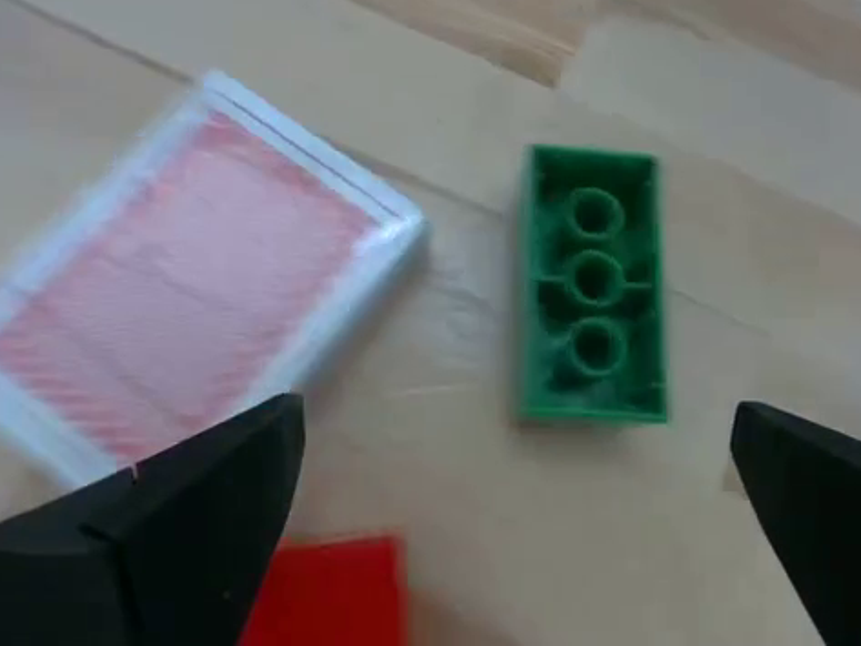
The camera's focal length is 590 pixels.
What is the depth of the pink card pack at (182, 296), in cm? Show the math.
True size ≈ 9.1 cm
Edge pixels: (21, 450), (338, 149)
Apparent size = sqrt((338 - 21)^2 + (450 - 149)^2) = 437 px
Depth = focal length * true size / apparent size = 590 * 9.1 / 437 = 12.3 cm
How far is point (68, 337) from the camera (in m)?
0.124
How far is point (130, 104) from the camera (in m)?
0.160
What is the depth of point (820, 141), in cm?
17.7
